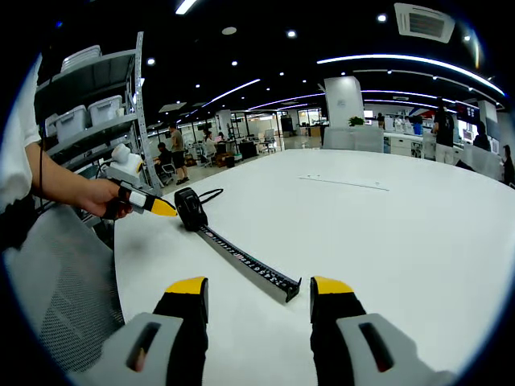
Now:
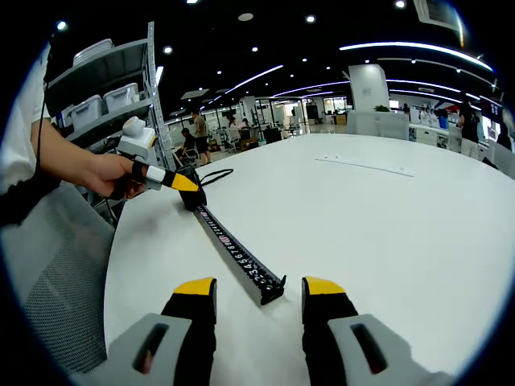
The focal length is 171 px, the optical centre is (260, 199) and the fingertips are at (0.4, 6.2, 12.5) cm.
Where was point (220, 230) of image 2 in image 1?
[231, 248]
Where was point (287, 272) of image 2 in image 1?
[300, 275]
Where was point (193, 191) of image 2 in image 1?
[194, 213]
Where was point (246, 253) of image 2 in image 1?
[262, 266]
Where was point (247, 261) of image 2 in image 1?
[265, 272]
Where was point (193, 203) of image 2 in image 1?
[195, 224]
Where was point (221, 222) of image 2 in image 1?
[230, 241]
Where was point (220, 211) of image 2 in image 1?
[223, 231]
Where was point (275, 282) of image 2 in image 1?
[293, 284]
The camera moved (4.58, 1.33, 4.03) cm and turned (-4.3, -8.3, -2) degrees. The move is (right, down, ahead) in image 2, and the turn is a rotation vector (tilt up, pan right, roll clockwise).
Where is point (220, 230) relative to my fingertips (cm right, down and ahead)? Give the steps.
Match in image 1: (231, 248)
Lens distortion: small
Corrected for the turn = (231, 248) rotated by (4.3, 8.3, 2) degrees = (255, 233)
Shift in x = 255 − 220 = 35 px
Pixels from centre = 255 − 260 = -5 px
Depth = (focal length × move right − pixels from centre × move ahead) ÷ shift = (171 × 4.58 − (-5) × 4.03) ÷ 35 = (783.18 − (-20.15)) ÷ 35 = 803.33 ÷ 35 = 23.0 cm
Right of the camera ≈ -5.5 cm
Down from the camera ≈ 4.3 cm
Offset = (right, down, depth) − fingertips = (-5.5, 4.3, 23.0) − (0.4, 6.2, 12.5) = (-5.9, -1.9, 10.5) cm
Would closing now pinch that exact spot? no
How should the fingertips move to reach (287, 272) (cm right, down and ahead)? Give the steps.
Match in image 1: (300, 275)
Lens distortion: small
Corrected for the turn = (300, 275) rotated by (4.3, 8.3, 2) degrees = (323, 265)
Shift in x = 323 − 287 = 36 px
Pixels from centre = 323 − 260 = 63 px
Depth = (focal length × move right − pixels from centre × move ahead) ÷ shift = (171 × 4.58 − 63 × 4.03) ÷ 36 = (783.18 − 253.89) ÷ 36 = 529.29 ÷ 36 = 14.7 cm
Right of the camera ≈ 2.6 cm
Down from the camera ≈ 6.8 cm
Offset = (right, down, depth) − fingertips = (2.6, 6.8, 14.7) − (0.4, 6.2, 12.5) = (2.2, 0.6, 2.2) cm
Would closing now pinch that exact spot? no
